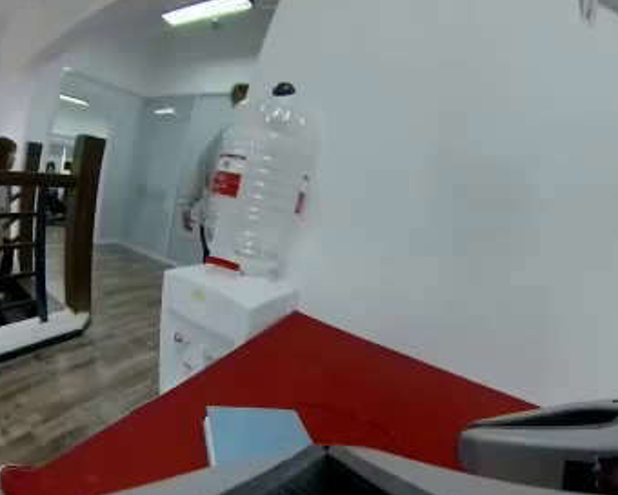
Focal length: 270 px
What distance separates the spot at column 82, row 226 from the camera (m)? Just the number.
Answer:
1.537
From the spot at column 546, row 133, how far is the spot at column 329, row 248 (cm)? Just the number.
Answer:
71.6
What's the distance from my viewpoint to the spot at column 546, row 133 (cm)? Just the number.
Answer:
62.3
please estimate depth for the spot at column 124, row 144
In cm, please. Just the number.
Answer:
393.5
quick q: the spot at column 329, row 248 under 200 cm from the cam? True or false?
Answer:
true
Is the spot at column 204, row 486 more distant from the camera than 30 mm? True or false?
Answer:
true
